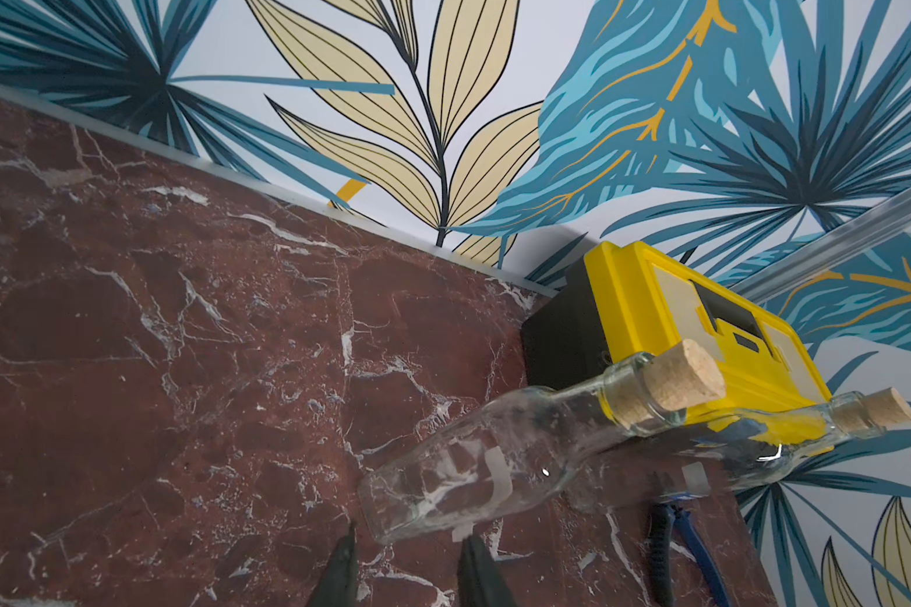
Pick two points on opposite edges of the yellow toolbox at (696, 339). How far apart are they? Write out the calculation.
True span ~ 35.8 cm
Edge pixels: (547, 303), (816, 369)
Span in pixels = sqrt((816 - 547)**2 + (369 - 303)**2) = 277 px
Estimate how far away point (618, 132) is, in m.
0.453
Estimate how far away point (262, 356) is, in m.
0.358
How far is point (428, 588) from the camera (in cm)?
7.5
